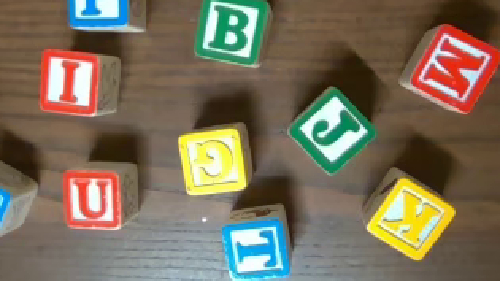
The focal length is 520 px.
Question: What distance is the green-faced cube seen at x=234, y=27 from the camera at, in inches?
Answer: 9.3 in

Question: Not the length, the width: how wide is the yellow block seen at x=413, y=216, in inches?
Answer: 1.2 in

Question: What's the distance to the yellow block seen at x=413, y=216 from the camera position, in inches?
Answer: 9.4 in

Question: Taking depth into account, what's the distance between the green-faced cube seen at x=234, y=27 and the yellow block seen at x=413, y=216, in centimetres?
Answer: 12.0 cm

